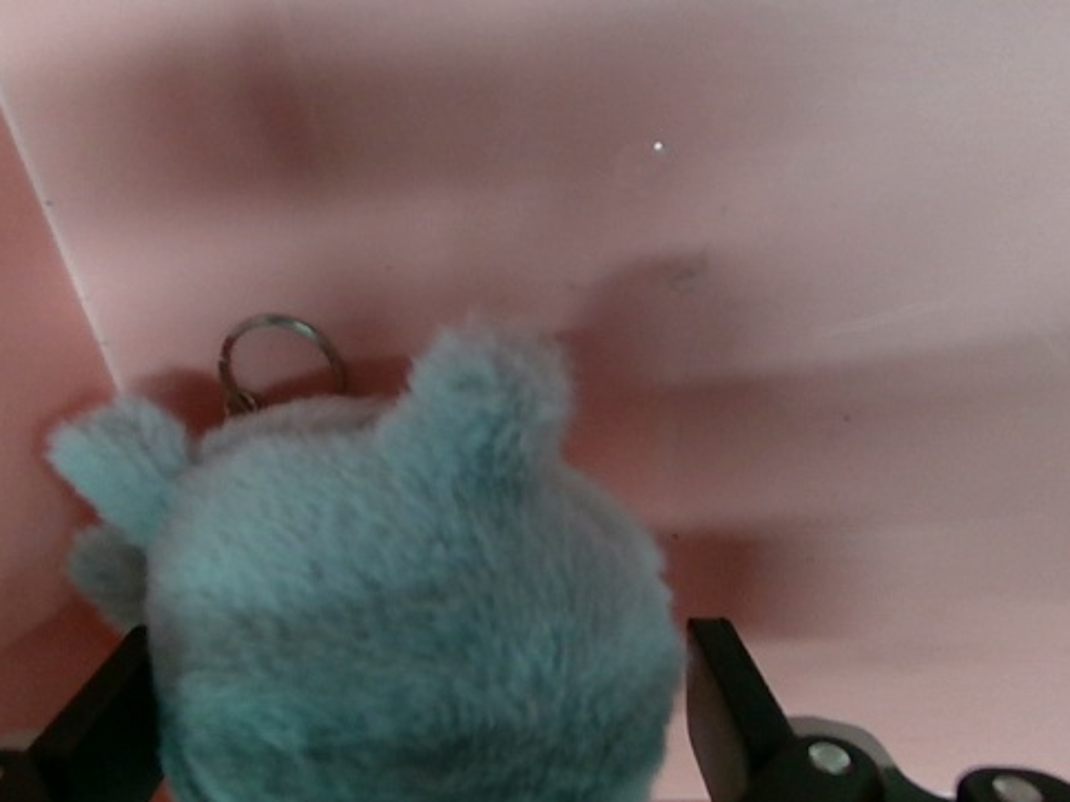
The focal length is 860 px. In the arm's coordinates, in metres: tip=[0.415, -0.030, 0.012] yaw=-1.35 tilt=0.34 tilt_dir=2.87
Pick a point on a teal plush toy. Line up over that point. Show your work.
Teal plush toy: at (408, 643)
Spot straight below the gripper: (449, 582)
Gap right in the picture ~ 0.006 m (measured parallel to the ground, though from here the point appears left of the landing spot)
Gap up in the picture ~ 0.038 m (measured parallel to the ground, though from here the point appears below the landing spot)
Picture right, in the arm's axes = (cos(yaw), sin(yaw)) = (cos(-1.35), sin(-1.35)) = (0.219, -0.976)
Picture up, in the arm's axes = (-sin(yaw), cos(yaw)) = (0.976, 0.219)
Move = gap right * picture right + gap up * picture up = 0.006 * (0.219, -0.976) + 0.038 * (0.976, 0.219) = (0.038, 0.002) m
New position = tip + move = (0.415, -0.030) + (0.038, 0.002) = (0.453, -0.028) m
Distance to move = sqrt(0.038**2 + 0.002**2) = 0.038 m
Lined up before the move (within 0.02 m)? 0.038 >= 0.02, so no
